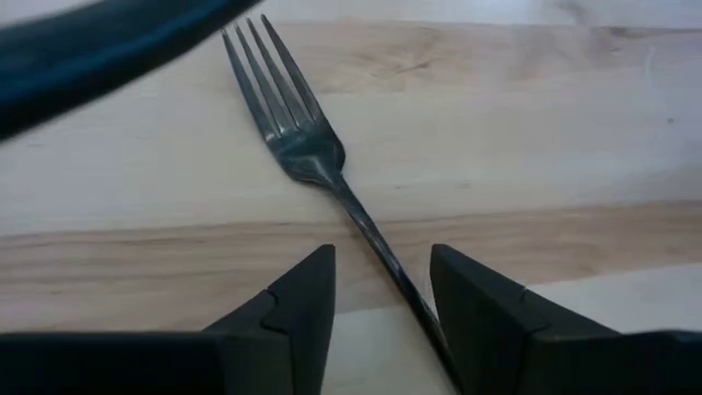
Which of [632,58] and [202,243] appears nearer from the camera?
[202,243]

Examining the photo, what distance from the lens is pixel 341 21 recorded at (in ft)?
0.55

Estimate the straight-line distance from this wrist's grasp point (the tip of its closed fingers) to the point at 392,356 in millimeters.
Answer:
30

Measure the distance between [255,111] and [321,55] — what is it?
0.148 feet

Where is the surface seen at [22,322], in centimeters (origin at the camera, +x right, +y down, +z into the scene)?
(-9.5, 3.5, 10.1)

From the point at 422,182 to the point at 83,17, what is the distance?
0.15m

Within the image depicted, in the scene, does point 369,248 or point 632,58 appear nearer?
point 369,248

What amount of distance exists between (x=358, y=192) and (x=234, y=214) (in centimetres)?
4.5

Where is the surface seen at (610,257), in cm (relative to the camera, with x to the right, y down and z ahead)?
(10.2, 2.2, 14.0)

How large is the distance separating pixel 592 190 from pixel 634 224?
0.070ft

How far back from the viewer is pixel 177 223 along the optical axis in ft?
0.38

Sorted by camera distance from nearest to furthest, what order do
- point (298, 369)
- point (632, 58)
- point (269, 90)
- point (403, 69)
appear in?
point (298, 369), point (269, 90), point (403, 69), point (632, 58)

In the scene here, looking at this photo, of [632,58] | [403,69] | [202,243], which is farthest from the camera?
[632,58]

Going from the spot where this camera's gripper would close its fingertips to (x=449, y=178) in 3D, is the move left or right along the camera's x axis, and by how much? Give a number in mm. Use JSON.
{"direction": "right", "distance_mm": 28}

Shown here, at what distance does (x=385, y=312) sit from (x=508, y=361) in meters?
0.06

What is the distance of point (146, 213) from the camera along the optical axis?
11.6 cm

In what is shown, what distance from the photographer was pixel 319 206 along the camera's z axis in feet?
0.41

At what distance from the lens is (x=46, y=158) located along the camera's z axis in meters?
0.12

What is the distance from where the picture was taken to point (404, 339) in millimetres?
114

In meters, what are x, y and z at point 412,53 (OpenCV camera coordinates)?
(0.028, -0.069, 0.166)

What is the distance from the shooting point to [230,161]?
127mm

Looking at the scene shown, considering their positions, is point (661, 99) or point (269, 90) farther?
point (661, 99)

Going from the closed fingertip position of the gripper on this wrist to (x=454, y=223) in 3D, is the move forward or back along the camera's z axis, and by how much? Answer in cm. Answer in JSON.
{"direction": "forward", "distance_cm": 2.5}

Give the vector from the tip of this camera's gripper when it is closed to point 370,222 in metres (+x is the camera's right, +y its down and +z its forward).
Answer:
(-0.004, -0.012, 0.013)

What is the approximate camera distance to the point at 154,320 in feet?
0.34

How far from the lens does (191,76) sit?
13.9 cm

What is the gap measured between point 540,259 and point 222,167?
0.12 metres
